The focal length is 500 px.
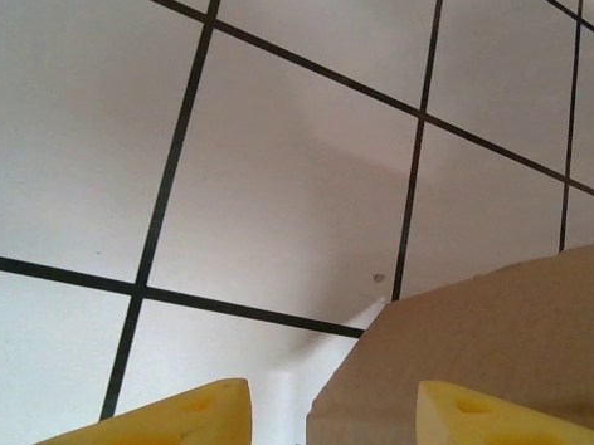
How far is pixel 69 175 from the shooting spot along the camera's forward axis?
0.159m

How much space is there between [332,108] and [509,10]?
0.420 feet

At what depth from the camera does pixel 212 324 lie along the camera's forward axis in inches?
6.79

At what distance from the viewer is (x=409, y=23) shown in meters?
0.225

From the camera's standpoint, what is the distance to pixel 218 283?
6.90 inches

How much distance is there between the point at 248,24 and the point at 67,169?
0.085 meters

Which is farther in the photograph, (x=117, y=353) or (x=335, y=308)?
(x=335, y=308)

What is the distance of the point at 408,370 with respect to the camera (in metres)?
0.148

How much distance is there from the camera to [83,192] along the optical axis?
16.1cm

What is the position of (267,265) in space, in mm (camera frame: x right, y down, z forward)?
(-11, 16, 183)

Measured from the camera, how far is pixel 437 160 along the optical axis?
22.3cm

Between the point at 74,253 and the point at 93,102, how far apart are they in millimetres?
49

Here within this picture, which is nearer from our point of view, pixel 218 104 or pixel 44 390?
pixel 44 390

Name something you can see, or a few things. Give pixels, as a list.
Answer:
- cardboard (580, 321)

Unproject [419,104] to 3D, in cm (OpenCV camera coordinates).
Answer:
(5.6, -5.3, 22.2)

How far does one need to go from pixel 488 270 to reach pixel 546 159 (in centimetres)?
7.4

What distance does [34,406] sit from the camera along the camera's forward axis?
0.487 ft

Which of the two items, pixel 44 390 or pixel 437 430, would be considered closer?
pixel 437 430
